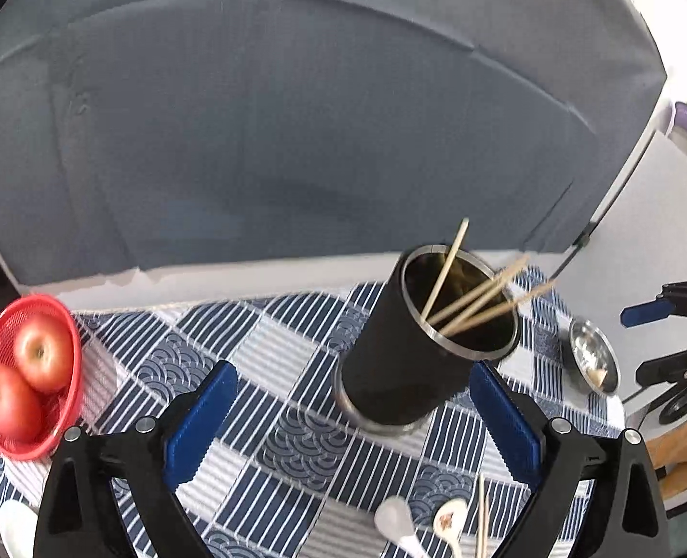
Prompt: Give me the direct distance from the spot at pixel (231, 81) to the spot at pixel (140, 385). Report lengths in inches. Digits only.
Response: 11.6

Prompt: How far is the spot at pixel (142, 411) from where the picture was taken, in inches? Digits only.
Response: 8.4

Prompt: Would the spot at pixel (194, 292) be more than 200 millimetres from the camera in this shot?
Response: yes

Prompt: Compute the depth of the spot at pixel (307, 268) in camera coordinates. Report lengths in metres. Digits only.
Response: 0.398

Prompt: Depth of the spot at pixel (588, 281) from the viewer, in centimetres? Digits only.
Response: 62.5

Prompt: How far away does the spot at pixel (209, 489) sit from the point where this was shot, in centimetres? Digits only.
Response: 18.9

